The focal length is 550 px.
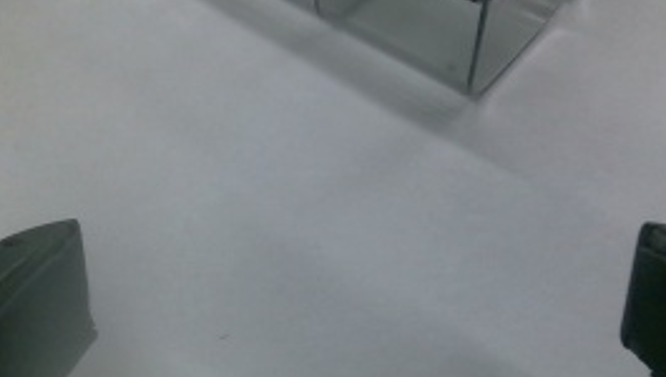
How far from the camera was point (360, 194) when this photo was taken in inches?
6.48

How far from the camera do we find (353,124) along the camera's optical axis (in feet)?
0.588

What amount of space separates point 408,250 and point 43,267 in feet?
0.331

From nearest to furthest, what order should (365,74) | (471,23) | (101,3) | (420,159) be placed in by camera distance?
(471,23) → (420,159) → (365,74) → (101,3)

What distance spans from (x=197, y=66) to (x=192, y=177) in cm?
4.9

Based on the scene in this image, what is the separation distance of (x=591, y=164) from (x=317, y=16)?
0.352ft

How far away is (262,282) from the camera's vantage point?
152 millimetres

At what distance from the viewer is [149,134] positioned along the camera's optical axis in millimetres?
185

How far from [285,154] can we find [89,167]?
0.220 ft

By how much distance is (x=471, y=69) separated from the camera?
16.4 cm

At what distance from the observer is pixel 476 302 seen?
144 millimetres

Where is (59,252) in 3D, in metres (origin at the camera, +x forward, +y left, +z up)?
(0.078, 0.040, -0.009)

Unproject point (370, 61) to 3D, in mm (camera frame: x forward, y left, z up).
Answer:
(193, -13, 44)

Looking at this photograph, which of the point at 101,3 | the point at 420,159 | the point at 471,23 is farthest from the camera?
the point at 101,3

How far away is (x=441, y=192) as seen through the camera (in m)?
0.163

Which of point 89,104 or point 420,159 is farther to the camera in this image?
point 89,104

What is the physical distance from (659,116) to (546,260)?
0.204 ft

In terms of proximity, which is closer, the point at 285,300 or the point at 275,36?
the point at 285,300

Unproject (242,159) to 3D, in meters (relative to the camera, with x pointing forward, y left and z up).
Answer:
(0.175, 0.029, 0.009)

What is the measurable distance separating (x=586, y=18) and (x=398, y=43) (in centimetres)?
6.9

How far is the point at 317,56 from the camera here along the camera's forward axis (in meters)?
0.196

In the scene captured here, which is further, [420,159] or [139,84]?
[139,84]

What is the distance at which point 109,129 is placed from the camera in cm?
18.8
